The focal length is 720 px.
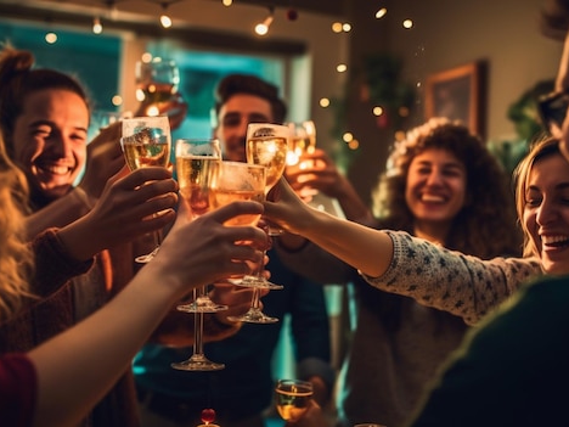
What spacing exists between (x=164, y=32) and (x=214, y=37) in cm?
30

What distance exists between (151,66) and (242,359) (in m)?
1.02

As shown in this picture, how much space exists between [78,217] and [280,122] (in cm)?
133

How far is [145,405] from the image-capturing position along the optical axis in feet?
7.64

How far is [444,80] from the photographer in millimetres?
4095

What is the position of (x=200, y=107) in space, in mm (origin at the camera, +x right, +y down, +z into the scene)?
(-530, -664, 4505)

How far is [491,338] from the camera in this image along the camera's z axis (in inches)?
32.9

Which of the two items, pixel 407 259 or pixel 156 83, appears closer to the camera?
pixel 407 259

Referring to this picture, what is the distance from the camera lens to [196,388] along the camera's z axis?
2.22m

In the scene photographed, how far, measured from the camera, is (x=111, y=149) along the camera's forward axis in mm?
1663

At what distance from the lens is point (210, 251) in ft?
3.39

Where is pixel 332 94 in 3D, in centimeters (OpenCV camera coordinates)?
(30, -74, 446)

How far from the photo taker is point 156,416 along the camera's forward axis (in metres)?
2.25

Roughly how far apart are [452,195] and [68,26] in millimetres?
2449

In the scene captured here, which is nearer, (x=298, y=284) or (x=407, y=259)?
(x=407, y=259)

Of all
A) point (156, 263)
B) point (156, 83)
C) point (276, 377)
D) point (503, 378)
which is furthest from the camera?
point (276, 377)

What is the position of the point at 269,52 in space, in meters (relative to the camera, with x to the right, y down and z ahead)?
(-0.09, -1.00, 4.47)

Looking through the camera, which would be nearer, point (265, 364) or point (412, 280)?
point (412, 280)

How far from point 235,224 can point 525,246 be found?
1.08 meters

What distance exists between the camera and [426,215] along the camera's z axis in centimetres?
250

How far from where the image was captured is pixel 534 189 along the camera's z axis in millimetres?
1742

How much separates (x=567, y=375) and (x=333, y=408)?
206 cm

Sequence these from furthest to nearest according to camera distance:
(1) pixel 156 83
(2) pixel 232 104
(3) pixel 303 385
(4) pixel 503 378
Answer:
(2) pixel 232 104, (1) pixel 156 83, (3) pixel 303 385, (4) pixel 503 378
